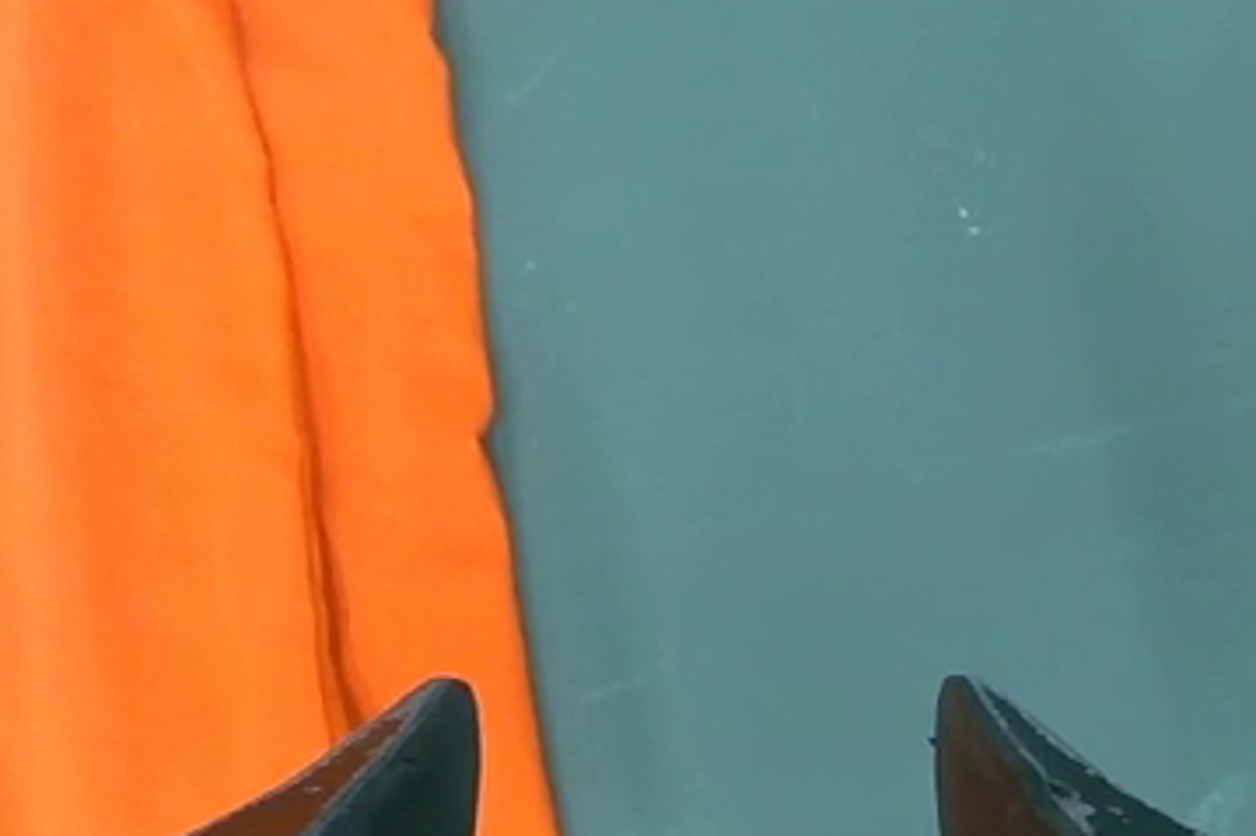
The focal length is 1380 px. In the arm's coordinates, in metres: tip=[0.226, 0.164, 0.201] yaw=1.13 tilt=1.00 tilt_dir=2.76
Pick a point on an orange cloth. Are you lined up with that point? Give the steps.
Orange cloth: at (113, 215)
Where the gripper would land if lowered vertically: (780, 700)
Offset right in the picture: about -0.168 m
Offset up in the picture: about 0.121 m
Picture right, in the arm's axes = (cos(yaw), sin(yaw)) = (cos(1.13), sin(1.13)) = (0.427, 0.904)
Picture up, in the arm's axes = (-sin(yaw), cos(yaw)) = (-0.904, 0.427)
Move = offset right * picture right + offset up * picture up = -0.168 * (0.427, 0.904) + 0.121 * (-0.904, 0.427) = (-0.181, -0.100) m
Goal = tip + move = (0.226, 0.164) + (-0.181, -0.100) = (0.045, 0.064) m
Length of the move = sqrt((-0.181)^2 + (-0.100)^2) = 0.207 m
Lined up (within 0.02 m)? 0.207 >= 0.02, so no
